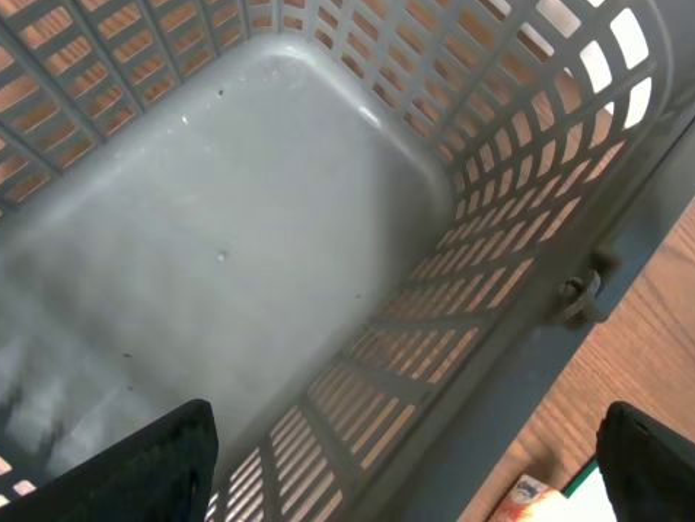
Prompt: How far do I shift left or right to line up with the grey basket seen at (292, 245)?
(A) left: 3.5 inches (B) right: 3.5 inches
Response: (A) left: 3.5 inches

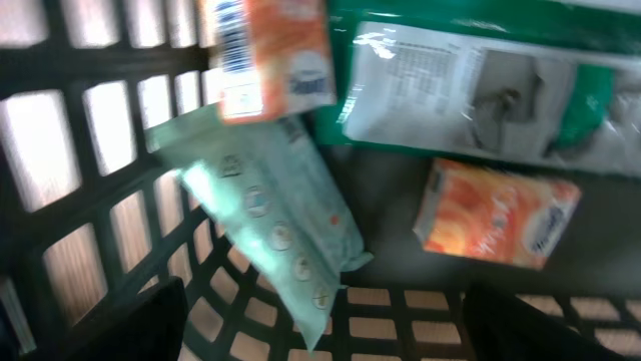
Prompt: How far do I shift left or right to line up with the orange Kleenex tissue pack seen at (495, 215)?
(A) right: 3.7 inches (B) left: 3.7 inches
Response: (A) right: 3.7 inches

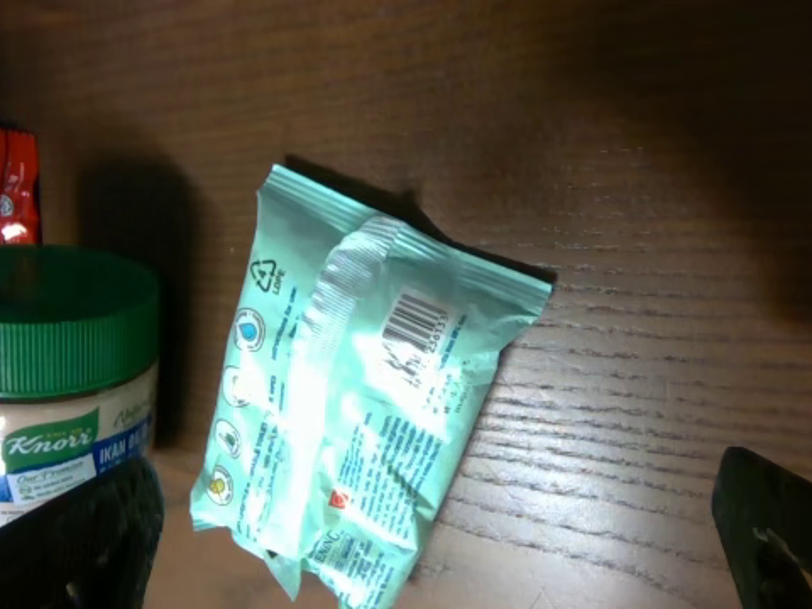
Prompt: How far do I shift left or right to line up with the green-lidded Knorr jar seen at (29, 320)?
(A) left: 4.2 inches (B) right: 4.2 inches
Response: (A) left: 4.2 inches

